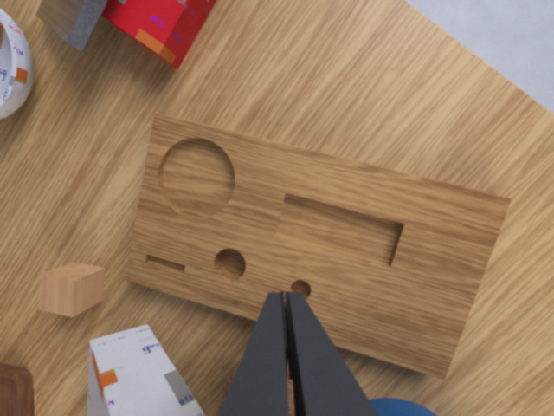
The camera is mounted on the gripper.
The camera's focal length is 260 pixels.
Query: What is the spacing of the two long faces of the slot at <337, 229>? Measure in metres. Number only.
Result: 0.027
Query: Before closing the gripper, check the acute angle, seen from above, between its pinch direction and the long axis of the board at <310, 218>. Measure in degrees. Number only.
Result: 14
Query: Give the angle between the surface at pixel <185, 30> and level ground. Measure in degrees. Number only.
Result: 90
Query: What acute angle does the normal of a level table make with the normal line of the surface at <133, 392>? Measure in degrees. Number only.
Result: 90
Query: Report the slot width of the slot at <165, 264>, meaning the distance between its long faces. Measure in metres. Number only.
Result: 0.006
